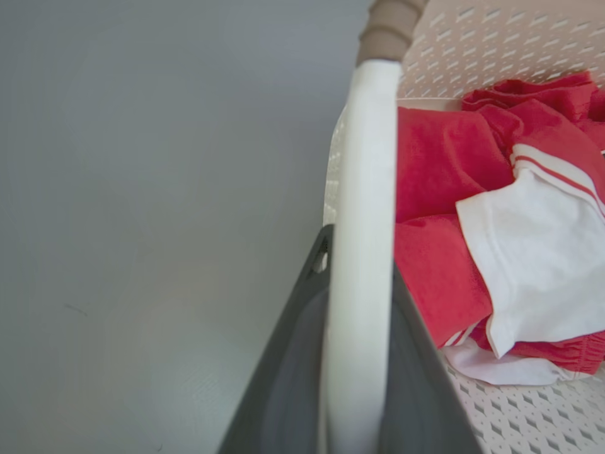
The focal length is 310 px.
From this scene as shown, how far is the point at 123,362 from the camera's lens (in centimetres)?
23.1

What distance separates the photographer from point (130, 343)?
230 mm

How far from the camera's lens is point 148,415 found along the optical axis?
9.20 inches

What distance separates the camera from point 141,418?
0.23 metres
